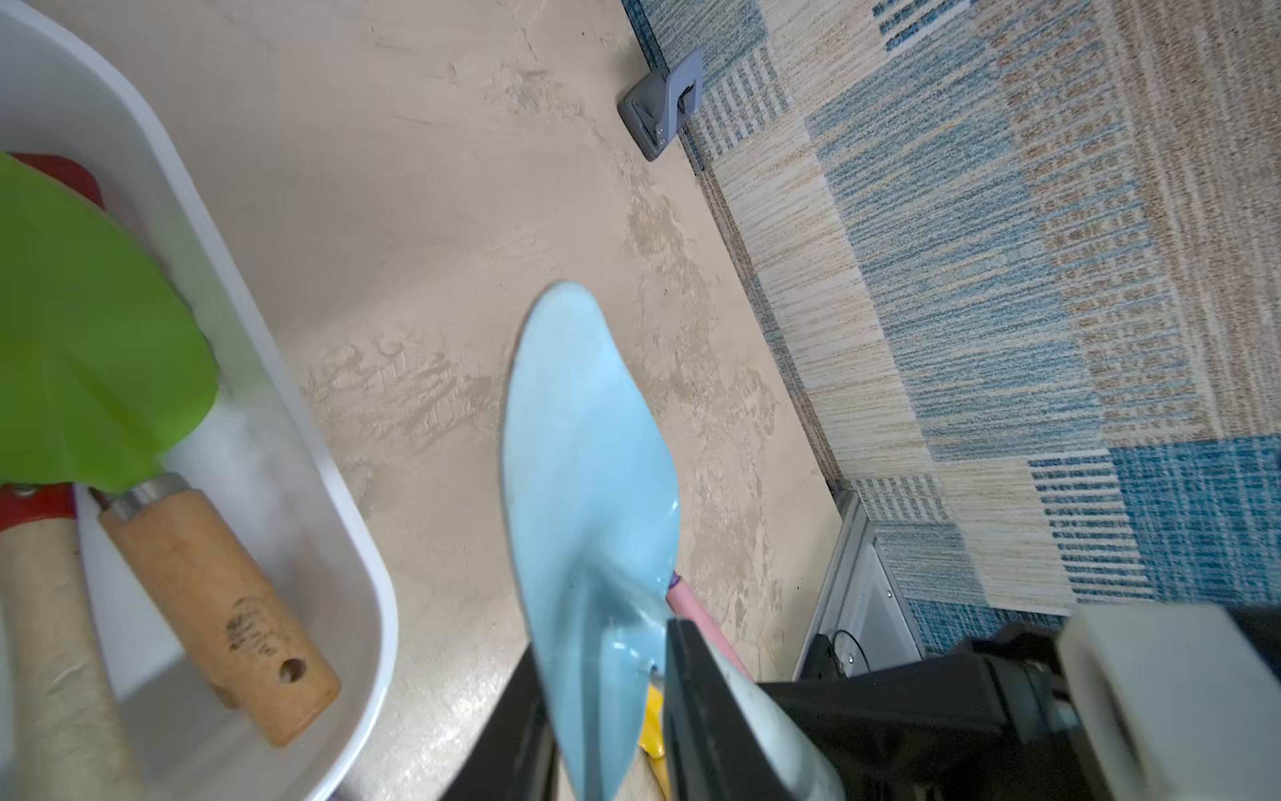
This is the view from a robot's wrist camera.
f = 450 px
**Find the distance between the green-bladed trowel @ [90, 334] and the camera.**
The camera is 15.1 cm from the green-bladed trowel @ [90, 334].

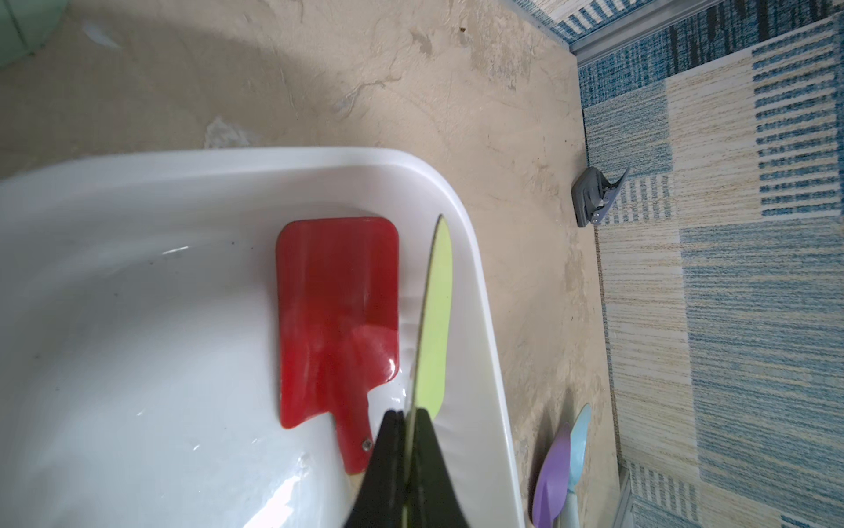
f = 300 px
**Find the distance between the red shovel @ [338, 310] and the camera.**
The camera is 14.4 cm from the red shovel @ [338, 310].

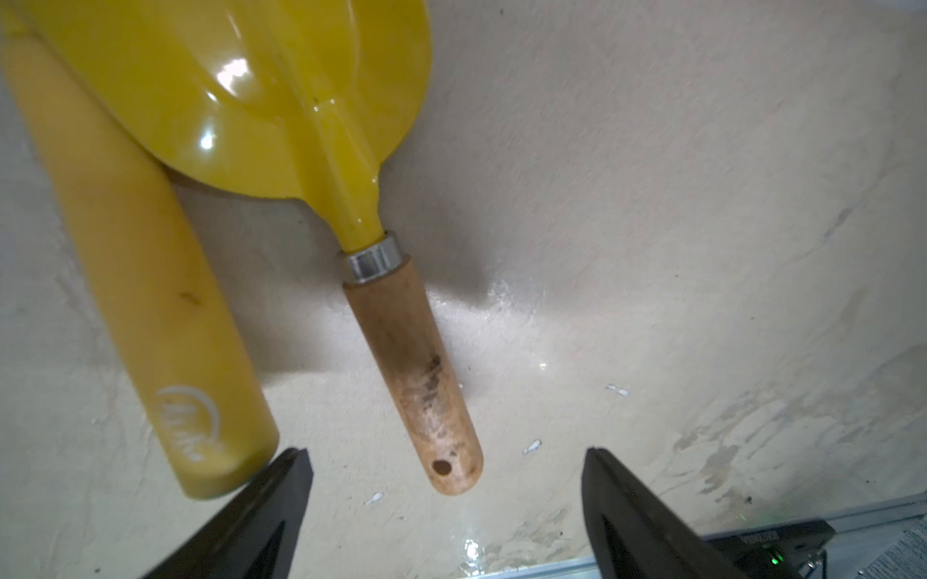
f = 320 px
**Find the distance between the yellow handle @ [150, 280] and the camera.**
The camera is 7.0 cm from the yellow handle @ [150, 280].

